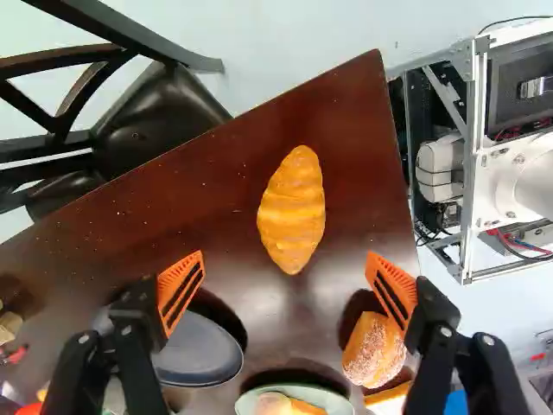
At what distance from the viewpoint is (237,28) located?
0.71 metres

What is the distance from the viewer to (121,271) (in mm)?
279

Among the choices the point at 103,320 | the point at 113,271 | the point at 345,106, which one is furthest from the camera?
the point at 103,320

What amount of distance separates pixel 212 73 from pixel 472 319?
2.02m

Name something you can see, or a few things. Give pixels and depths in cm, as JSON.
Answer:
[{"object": "dark worktop", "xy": [364, 112], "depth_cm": 17.7}]

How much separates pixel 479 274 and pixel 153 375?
0.71 m

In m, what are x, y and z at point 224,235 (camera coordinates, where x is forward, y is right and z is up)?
(0.244, -0.071, -0.024)

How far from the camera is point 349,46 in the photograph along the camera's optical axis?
0.71 m

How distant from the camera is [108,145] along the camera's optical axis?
0.52 meters

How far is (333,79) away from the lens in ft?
0.55

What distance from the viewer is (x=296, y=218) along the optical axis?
18.3cm

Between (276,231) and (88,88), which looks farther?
(88,88)

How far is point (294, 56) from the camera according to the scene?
72.9 centimetres

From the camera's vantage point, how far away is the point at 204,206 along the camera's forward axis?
0.747 ft

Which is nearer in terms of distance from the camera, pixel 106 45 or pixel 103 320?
pixel 103 320

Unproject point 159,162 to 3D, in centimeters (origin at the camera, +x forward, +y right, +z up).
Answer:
(20.7, -12.6, 5.3)

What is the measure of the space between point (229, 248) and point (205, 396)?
42.7cm

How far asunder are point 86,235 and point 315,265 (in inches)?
11.39
